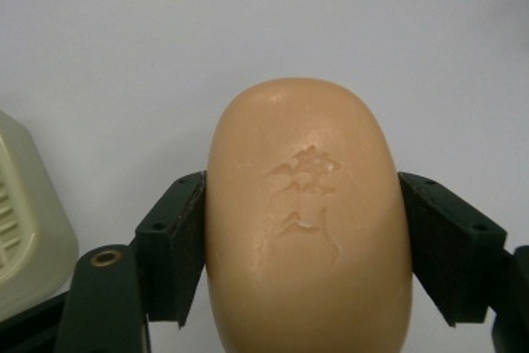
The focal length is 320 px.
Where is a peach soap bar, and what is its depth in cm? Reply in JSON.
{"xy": [309, 266], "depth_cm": 7.3}
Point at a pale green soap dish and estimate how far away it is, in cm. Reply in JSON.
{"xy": [18, 202], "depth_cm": 15.0}
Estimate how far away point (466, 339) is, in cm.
15.6
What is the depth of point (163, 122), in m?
0.208
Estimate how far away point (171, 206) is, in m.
0.078
